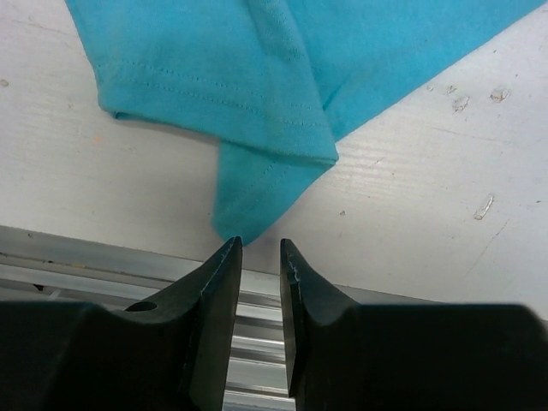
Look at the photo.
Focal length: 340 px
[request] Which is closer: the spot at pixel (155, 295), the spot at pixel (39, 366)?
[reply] The spot at pixel (39, 366)
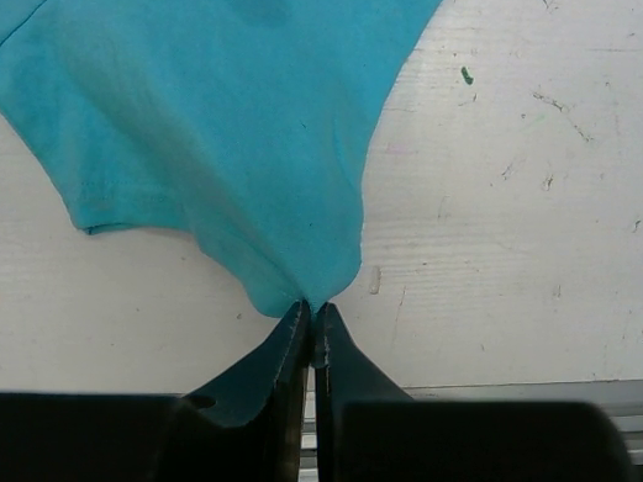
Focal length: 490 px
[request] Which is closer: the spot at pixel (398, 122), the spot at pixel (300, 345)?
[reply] The spot at pixel (300, 345)
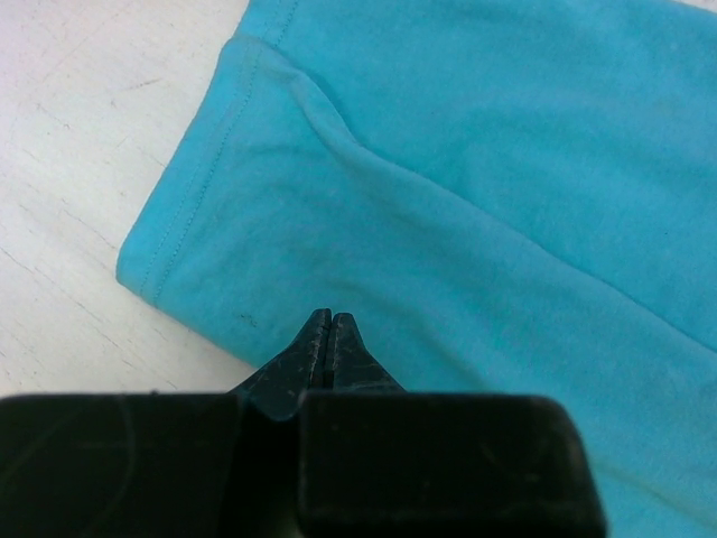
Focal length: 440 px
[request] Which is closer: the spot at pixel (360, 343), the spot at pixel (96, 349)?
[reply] The spot at pixel (360, 343)
